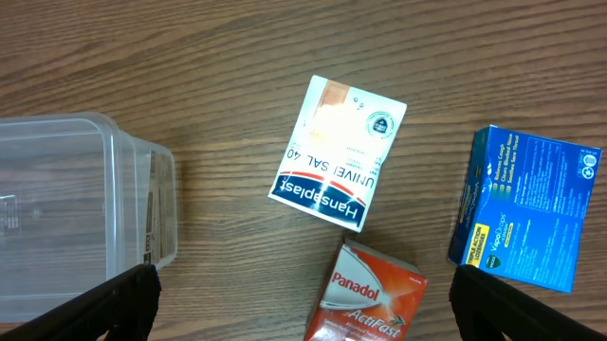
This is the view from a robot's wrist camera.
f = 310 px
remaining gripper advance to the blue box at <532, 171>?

140 mm

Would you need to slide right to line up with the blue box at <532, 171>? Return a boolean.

true

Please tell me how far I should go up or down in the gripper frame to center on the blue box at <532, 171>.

down: 27 mm

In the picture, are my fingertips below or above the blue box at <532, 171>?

below

